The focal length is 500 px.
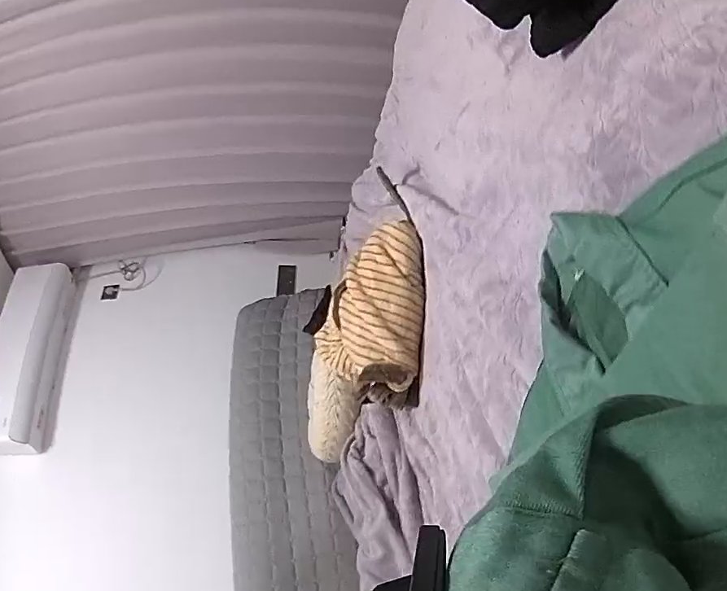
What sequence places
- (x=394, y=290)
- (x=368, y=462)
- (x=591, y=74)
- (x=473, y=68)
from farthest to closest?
(x=368, y=462) → (x=394, y=290) → (x=473, y=68) → (x=591, y=74)

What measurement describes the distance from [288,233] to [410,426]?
1.548 metres

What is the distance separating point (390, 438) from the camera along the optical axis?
1.108m

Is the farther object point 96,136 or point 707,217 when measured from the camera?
point 96,136

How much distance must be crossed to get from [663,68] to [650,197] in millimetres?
89

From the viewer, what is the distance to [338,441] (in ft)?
4.325

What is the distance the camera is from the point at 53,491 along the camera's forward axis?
164.3cm

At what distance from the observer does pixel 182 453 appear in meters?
1.784

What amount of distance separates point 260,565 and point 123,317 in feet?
4.373

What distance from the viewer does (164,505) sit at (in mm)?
1651

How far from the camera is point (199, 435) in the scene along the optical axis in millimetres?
1836

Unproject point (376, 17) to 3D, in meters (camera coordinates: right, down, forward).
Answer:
(-0.002, -0.951, 1.524)

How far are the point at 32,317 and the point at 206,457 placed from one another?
3.400 feet

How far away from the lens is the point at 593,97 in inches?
13.54

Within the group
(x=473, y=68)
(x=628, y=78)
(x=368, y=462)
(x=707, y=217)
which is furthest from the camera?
(x=368, y=462)

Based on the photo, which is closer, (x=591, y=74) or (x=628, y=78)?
(x=628, y=78)

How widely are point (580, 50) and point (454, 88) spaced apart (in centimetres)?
39.9

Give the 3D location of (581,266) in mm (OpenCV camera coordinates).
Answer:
(147, -24, 325)

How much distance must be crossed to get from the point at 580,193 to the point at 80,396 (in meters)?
2.126

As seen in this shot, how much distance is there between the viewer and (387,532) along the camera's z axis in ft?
3.310

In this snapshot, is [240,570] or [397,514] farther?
[240,570]

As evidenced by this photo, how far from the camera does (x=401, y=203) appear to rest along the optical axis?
987 millimetres

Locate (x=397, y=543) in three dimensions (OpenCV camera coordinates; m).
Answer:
(0.062, 0.524, 0.982)
